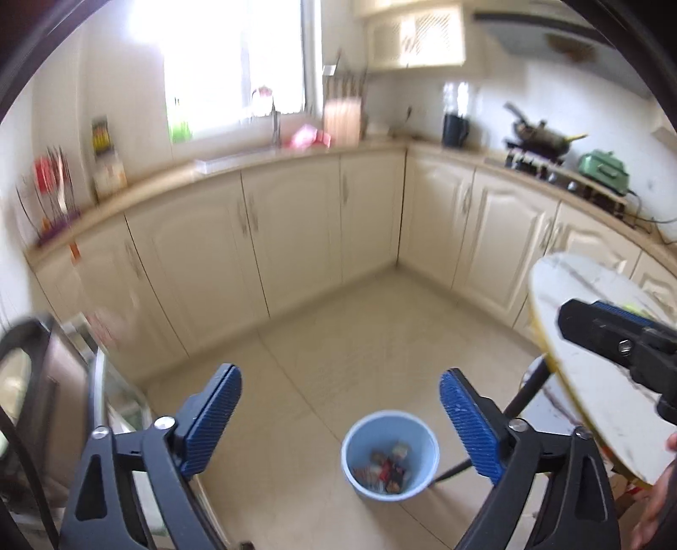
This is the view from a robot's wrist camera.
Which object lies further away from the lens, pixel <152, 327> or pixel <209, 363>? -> Pixel <209, 363> is more distant.
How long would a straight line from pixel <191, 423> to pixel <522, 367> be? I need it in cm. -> It comes to 139.0 centimeters.
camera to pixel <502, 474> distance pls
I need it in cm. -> Looks like 5.1 centimeters.
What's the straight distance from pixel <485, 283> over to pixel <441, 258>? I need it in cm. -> 29.4 centimeters
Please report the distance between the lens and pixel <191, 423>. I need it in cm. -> I'd estimate 6.6 centimeters.
